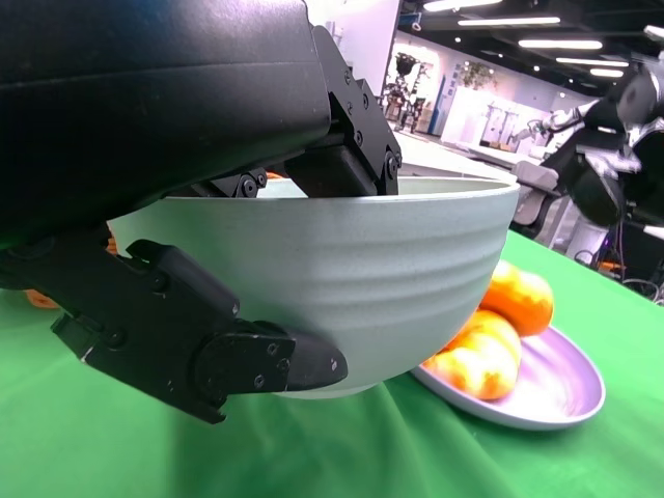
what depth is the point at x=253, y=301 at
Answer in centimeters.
10.8
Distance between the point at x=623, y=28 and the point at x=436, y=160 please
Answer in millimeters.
5404
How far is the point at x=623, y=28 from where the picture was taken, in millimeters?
4987
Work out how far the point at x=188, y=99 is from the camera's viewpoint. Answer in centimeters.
5.6
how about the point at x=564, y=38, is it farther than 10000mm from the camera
No
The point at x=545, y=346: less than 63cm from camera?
Yes
